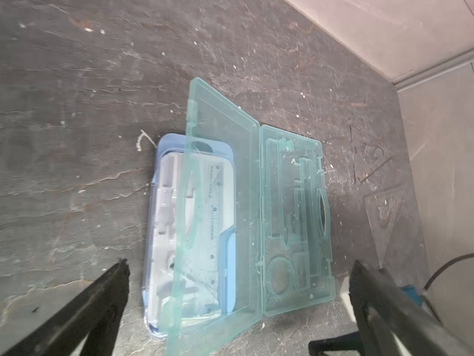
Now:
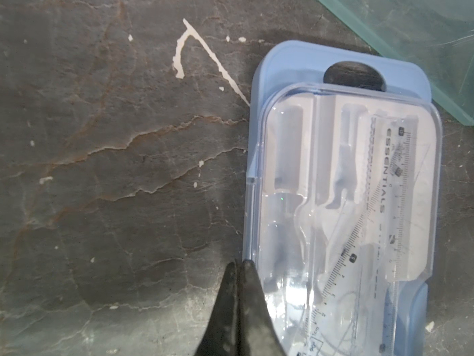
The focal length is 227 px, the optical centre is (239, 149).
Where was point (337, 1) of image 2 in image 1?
[206, 126]
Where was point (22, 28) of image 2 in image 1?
[84, 138]
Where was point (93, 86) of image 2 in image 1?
[109, 159]
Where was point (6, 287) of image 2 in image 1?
[65, 241]
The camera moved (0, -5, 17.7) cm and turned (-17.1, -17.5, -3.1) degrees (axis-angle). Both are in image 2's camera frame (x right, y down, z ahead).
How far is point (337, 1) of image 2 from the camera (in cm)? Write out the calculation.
In image 1: (206, 126)
Lens distortion: small, but non-square pixels can throw off triangulation
Estimated depth ≈ 12.4 cm
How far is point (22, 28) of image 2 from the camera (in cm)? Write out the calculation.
In image 1: (84, 138)
Lens distortion: small, but non-square pixels can throw off triangulation
Estimated depth ≈ 8.8 cm
